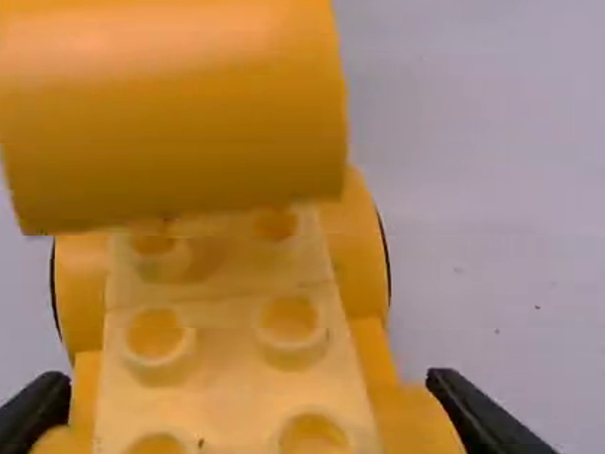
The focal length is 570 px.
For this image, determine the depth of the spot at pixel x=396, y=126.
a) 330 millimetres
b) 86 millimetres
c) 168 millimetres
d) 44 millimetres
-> c
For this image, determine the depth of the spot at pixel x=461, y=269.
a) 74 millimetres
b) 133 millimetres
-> b
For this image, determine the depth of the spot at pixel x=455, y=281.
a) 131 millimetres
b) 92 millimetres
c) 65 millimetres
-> a
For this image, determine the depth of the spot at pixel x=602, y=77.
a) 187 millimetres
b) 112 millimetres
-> a
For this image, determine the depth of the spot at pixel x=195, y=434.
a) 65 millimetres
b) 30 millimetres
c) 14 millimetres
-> a
